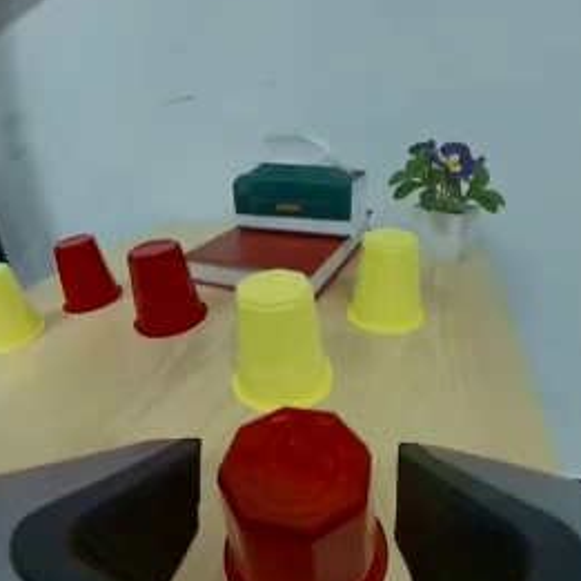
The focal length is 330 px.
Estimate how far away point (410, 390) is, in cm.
21.9
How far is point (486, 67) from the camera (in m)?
0.406
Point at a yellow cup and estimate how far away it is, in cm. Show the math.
Position in the image: (281, 366)
Opposite edges: (239, 340), (319, 340)
Size in the image = 319 - 239 = 80 px
Actual size: about 4.9 cm
Depth = focal length * actual size / size in the image = 330 * 4.9 / 80 = 20.2 cm
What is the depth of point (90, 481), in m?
0.068
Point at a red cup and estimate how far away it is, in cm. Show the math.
Position in the image: (168, 303)
Opposite edges: (162, 238), (172, 334)
Size in the image = sqrt((172 - 162)^2 + (334 - 238)^2) = 97 px
Actual size: about 8.6 cm
Depth = focal length * actual size / size in the image = 330 * 8.6 / 97 = 29.3 cm
